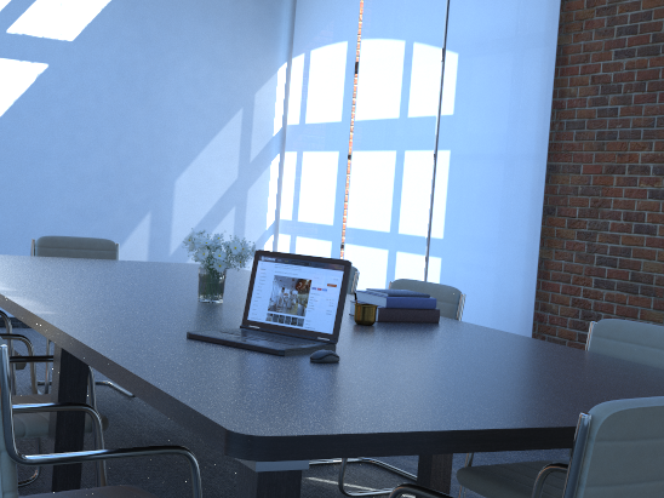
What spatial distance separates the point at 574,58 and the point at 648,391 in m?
3.87

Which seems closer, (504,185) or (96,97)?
(504,185)

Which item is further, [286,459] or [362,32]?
[362,32]

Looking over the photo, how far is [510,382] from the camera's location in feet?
9.83

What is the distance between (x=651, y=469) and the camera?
222 cm

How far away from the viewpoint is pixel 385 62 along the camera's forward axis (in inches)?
329

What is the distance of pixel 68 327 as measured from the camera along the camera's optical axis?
132 inches

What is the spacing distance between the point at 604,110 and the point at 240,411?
14.8 ft

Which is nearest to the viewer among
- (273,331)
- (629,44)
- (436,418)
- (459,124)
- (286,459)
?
(286,459)

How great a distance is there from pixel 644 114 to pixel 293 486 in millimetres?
4372

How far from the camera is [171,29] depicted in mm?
9403

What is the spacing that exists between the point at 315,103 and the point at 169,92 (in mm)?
1302

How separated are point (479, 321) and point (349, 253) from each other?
1.85 m

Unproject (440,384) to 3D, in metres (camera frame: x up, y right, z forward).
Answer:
(-0.36, 0.29, 2.86)

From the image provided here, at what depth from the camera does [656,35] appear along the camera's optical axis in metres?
5.94

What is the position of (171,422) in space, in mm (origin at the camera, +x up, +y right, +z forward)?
(-946, -877, 5851)

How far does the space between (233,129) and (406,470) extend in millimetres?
5181

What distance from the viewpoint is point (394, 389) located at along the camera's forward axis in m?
2.72

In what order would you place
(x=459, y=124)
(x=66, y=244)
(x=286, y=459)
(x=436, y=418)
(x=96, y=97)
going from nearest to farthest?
(x=286, y=459)
(x=436, y=418)
(x=66, y=244)
(x=459, y=124)
(x=96, y=97)

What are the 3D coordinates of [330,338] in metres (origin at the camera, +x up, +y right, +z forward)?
(-0.28, -0.01, 3.36)

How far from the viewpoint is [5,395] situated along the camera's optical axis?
2359mm

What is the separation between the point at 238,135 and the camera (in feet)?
32.1

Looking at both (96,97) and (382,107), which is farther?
(96,97)
